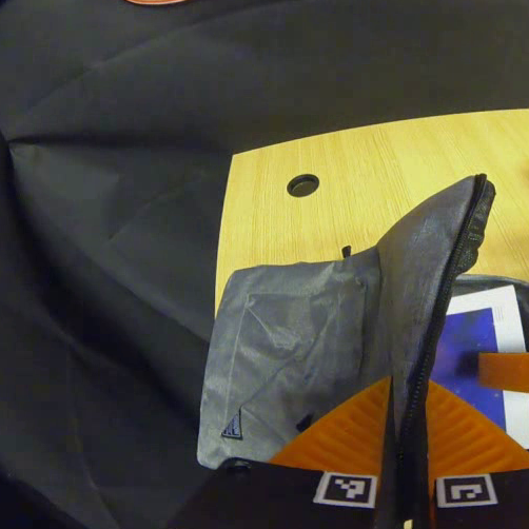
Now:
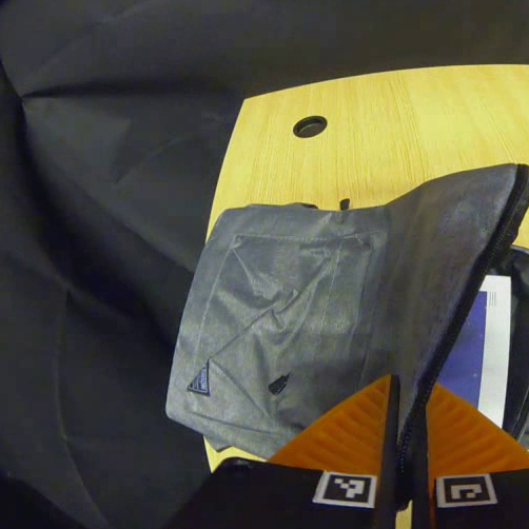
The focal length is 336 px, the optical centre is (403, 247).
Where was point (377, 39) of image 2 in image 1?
[361, 96]
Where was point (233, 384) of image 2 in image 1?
[264, 427]
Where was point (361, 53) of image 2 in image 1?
[346, 109]
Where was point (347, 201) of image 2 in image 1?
[345, 250]
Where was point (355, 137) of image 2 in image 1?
[347, 194]
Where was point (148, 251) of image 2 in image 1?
[146, 304]
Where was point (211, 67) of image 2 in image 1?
[203, 123]
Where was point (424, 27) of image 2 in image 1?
[403, 84]
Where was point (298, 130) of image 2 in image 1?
[291, 188]
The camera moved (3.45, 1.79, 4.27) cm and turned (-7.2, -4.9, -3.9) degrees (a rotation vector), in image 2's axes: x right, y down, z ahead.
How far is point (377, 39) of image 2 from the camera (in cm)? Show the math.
In image 1: (361, 96)
Lens distortion: too large to triangulate
Depth ≈ 45.4 cm
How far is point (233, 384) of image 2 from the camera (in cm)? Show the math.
In image 1: (264, 427)
Lens distortion: too large to triangulate
Depth ≈ 26.9 cm
